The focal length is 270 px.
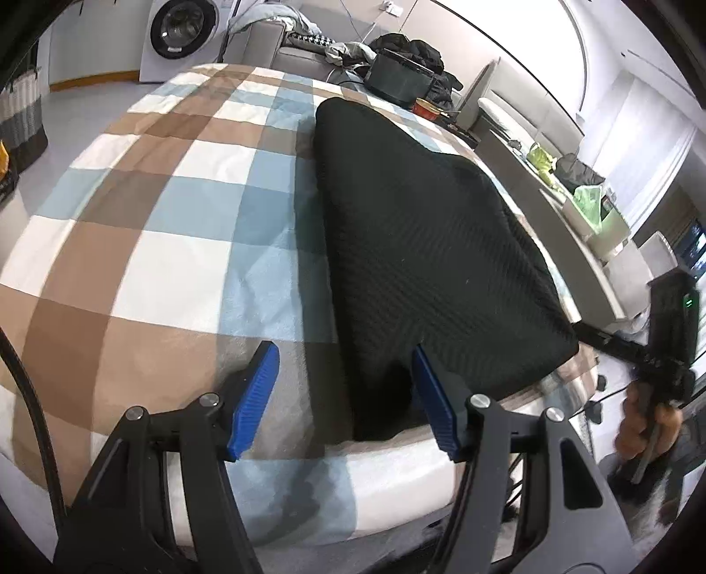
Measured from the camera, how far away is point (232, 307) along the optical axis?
0.16m

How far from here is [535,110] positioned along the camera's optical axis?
85.33 inches

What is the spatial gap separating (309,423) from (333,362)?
4.2cm

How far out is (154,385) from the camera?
0.369ft

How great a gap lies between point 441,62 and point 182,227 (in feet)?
7.64

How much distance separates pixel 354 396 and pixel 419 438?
69mm

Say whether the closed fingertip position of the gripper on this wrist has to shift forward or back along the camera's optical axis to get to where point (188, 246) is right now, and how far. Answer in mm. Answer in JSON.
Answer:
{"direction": "forward", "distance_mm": 39}

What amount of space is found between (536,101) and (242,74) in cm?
339.3

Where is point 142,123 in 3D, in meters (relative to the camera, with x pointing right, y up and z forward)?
(-0.257, 0.196, 0.229)

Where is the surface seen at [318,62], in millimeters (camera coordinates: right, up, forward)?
(-166, 1338, 1287)

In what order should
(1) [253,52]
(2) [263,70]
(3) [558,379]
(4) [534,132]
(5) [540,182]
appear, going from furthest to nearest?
(4) [534,132] → (1) [253,52] → (5) [540,182] → (2) [263,70] → (3) [558,379]

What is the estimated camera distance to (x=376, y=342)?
14.3 centimetres

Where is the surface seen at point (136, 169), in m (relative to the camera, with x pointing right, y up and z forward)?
(-0.201, 0.105, 0.188)

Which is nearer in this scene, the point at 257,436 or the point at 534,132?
the point at 257,436

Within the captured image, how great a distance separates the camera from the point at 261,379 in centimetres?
9.6

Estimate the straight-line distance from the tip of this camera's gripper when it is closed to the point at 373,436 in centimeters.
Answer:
4.8

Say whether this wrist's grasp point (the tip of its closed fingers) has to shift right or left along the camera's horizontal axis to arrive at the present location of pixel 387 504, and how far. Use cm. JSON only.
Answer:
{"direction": "right", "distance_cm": 2.5}

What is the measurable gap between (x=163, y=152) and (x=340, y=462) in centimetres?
31.1

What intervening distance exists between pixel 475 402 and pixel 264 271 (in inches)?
6.07

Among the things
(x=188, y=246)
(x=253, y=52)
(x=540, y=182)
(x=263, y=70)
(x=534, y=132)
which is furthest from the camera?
(x=534, y=132)

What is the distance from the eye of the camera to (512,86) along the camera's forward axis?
78.26 inches

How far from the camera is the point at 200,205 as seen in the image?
0.19m

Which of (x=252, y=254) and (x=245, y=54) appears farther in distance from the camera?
(x=245, y=54)

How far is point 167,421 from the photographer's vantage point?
6.6 centimetres

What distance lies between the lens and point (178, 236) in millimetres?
170

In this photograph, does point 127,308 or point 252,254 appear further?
point 252,254

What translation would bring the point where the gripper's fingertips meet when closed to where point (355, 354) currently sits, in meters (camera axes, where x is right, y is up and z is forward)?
(0.006, -0.005, 0.009)
